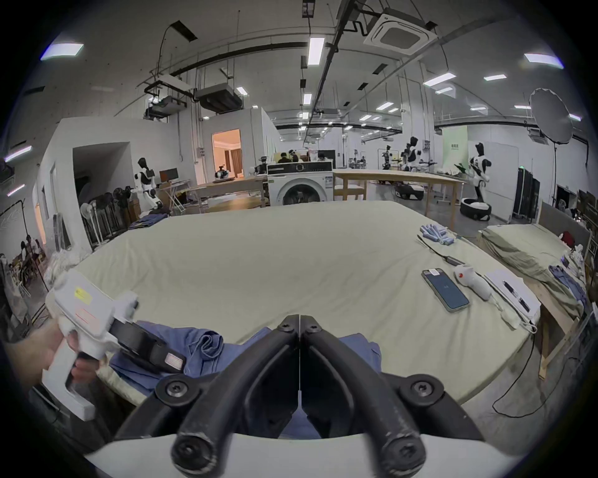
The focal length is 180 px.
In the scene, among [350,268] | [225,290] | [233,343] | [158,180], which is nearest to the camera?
[233,343]

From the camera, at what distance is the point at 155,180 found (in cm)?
401.3

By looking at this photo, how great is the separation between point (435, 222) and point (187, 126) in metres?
6.945

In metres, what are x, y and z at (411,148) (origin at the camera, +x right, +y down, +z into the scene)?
(2.661, -2.154, 3.295)

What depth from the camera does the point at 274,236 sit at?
2.152 ft

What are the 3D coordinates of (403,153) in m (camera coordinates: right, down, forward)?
(2.952, -2.425, 4.087)

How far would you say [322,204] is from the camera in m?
1.092

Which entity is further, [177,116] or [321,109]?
[321,109]

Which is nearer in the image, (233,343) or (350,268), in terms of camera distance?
(233,343)

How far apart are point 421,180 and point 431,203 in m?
2.509

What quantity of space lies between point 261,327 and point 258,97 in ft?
29.766

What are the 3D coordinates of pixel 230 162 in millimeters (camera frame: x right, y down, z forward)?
(-2589, -2880, 5927)

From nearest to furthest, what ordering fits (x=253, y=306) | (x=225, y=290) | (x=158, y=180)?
(x=253, y=306) < (x=225, y=290) < (x=158, y=180)

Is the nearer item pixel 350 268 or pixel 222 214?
pixel 350 268

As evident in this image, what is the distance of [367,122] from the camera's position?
6.281 meters

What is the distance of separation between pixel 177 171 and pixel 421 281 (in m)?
6.978

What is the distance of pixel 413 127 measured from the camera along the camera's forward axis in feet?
14.904

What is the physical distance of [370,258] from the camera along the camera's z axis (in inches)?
18.71

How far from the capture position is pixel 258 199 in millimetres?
2114

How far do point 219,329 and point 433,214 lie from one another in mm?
3456

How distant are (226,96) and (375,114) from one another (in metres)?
6.095

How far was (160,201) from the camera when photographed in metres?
3.050

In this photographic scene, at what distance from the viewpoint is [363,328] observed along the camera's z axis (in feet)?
0.867
